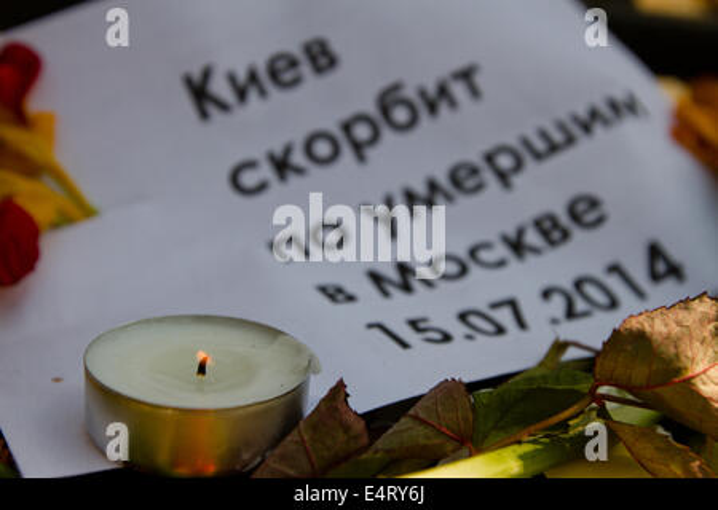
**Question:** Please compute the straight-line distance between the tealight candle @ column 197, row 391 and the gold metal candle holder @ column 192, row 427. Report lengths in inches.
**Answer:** 0.4 in

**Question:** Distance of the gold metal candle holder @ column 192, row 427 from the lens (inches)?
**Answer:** 8.8 in

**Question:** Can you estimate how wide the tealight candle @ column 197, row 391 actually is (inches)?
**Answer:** 1.5 in

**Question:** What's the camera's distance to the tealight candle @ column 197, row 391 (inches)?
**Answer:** 9.1 in

